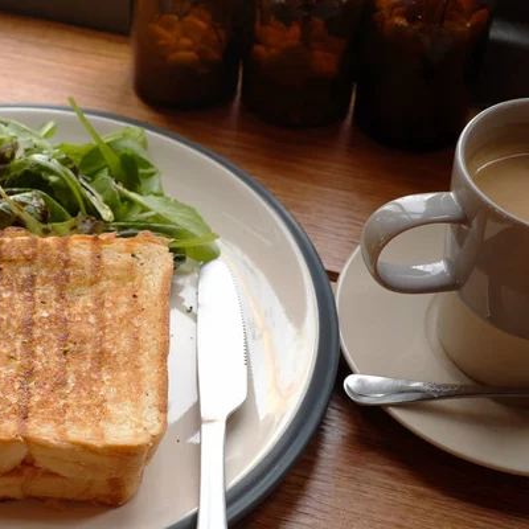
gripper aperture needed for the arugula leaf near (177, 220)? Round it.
2 centimetres

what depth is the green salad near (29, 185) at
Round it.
57 centimetres

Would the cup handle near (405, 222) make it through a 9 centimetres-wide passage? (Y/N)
Y

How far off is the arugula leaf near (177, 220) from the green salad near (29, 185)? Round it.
7 centimetres

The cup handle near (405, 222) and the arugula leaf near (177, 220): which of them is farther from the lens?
the arugula leaf

